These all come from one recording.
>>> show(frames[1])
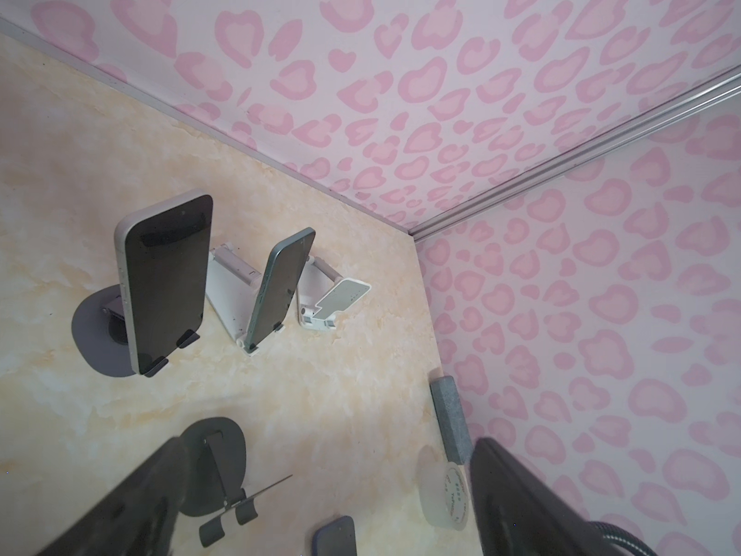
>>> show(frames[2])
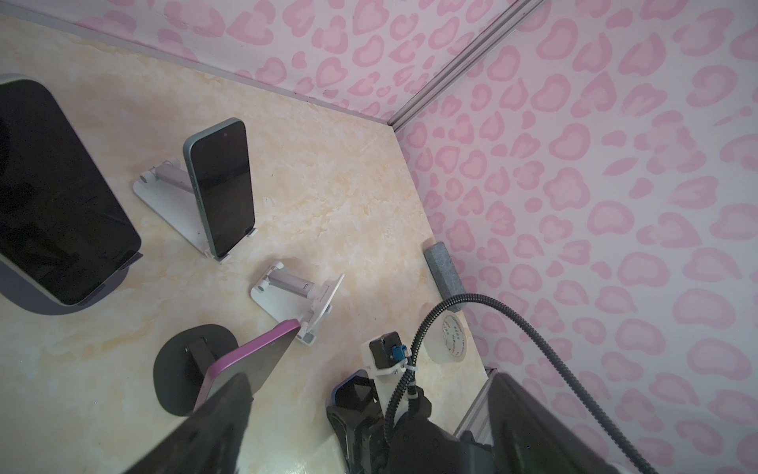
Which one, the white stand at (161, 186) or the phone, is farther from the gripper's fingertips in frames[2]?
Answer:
the white stand
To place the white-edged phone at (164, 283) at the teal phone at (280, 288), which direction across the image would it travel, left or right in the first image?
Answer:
right
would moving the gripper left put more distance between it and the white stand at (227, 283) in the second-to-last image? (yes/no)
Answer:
no
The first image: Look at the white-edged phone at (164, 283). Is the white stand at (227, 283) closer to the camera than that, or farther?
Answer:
farther
